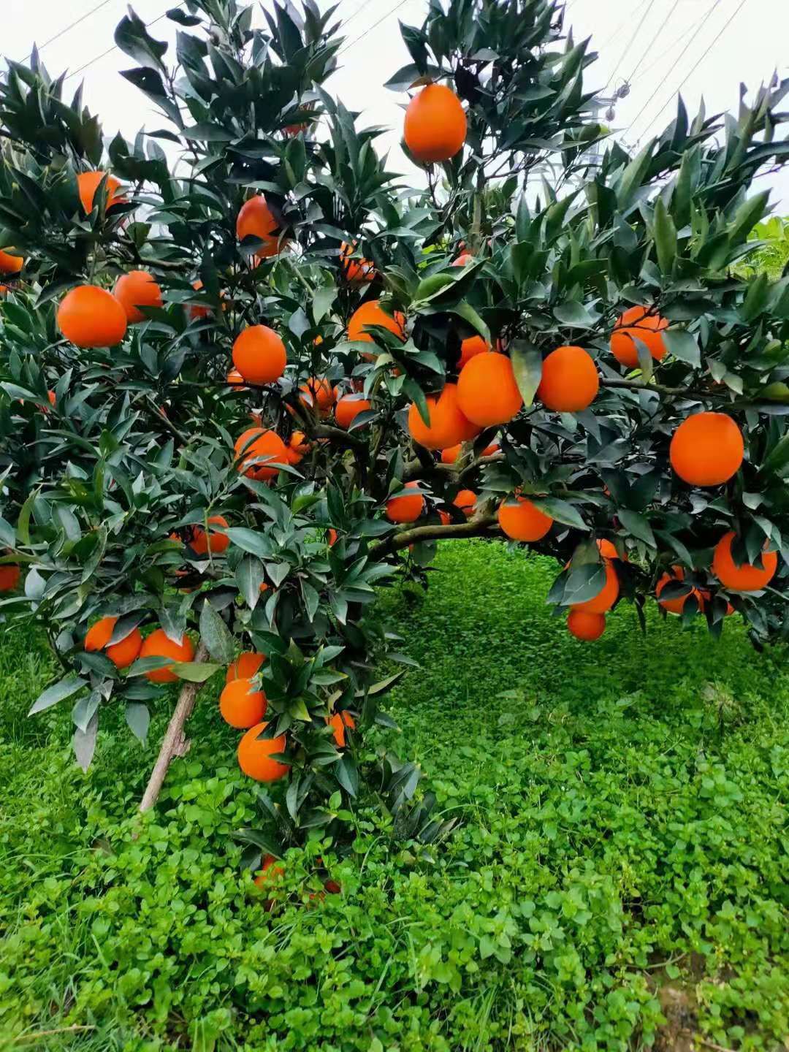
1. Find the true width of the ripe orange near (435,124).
68 millimeters
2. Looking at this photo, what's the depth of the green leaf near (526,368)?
814 millimeters
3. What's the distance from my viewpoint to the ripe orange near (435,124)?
935 millimeters
